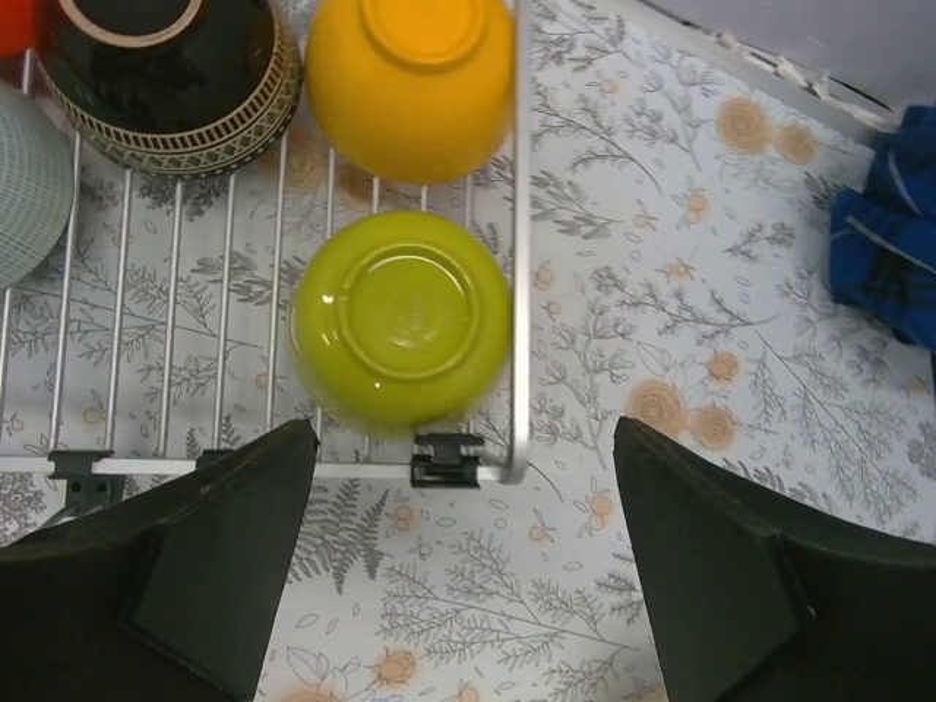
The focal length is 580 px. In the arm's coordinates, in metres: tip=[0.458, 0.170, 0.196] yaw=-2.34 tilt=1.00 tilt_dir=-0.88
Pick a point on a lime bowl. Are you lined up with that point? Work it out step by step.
Lime bowl: at (401, 303)
Where the gripper would land if it went straight down: (426, 428)
Offset right in the image ≈ -0.011 m
Offset up in the image ≈ 0.050 m
Image right, in the arm's axes = (cos(yaw), sin(yaw)) = (cos(-2.34), sin(-2.34)) = (-0.696, -0.718)
Image up, in the arm's axes = (-sin(yaw), cos(yaw)) = (0.718, -0.696)
Move = offset right × image right + offset up × image up = -0.011 × (-0.696, -0.718) + 0.050 × (0.718, -0.696) = (0.044, -0.027) m
Target = tip + move = (0.458, 0.170) + (0.044, -0.027) = (0.502, 0.143) m
Distance to move = √(0.044² + (-0.027)²) = 0.052 m
Lined up (within 0.02 m)? 0.052 ≥ 0.02, so no
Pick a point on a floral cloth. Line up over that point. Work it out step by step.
Floral cloth: at (688, 318)
Where the gripper would land if it went straight down: (426, 428)
Offset right in the image ≈ 0.172 m
Offset up in the image ≈ 0.068 m
Image right, in the arm's axes = (cos(yaw), sin(yaw)) = (cos(-2.34), sin(-2.34)) = (-0.696, -0.718)
Image up, in the arm's axes = (-sin(yaw), cos(yaw)) = (0.718, -0.696)
Move = offset right × image right + offset up × image up = 0.172 × (-0.696, -0.718) + 0.068 × (0.718, -0.696) = (-0.071, -0.171) m
Target = tip + move = (0.458, 0.170) + (-0.071, -0.171) = (0.387, -0.001) m
Distance to move = √((-0.071)² + (-0.171)²) = 0.185 m
Already lined up (within 0.02 m)? 0.185 ≥ 0.02, so no
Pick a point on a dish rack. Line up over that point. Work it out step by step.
Dish rack: at (95, 468)
Where the gripper would land if it went straight down: (426, 428)
Offset right in the image ≈ -0.135 m
Offset up in the image ≈ -0.017 m
Image right, in the arm's axes = (cos(yaw), sin(yaw)) = (cos(-2.34), sin(-2.34)) = (-0.696, -0.718)
Image up, in the arm's axes = (-sin(yaw), cos(yaw)) = (0.718, -0.696)
Move = offset right × image right + offset up × image up = -0.135 × (-0.696, -0.718) + (-0.017) × (0.718, -0.696) = (0.082, 0.109) m
Target = tip + move = (0.458, 0.170) + (0.082, 0.109) = (0.540, 0.279) m
Distance to move = √(0.082² + 0.109²) = 0.136 m
Already lined up (within 0.02 m)? 0.136 ≥ 0.02, so no
